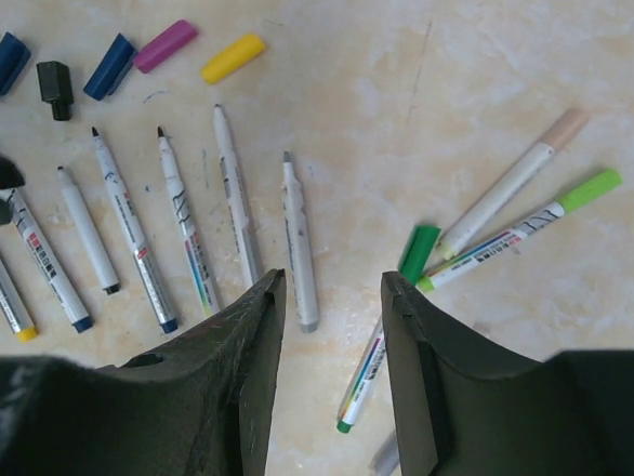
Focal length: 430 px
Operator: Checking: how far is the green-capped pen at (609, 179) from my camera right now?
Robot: About 258 millimetres
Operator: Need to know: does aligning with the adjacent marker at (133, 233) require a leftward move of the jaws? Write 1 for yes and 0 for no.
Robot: 1
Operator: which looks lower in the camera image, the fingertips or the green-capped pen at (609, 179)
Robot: The fingertips
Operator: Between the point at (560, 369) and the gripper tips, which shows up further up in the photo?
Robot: The gripper tips
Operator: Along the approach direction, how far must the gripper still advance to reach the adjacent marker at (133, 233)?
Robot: About 80 millimetres
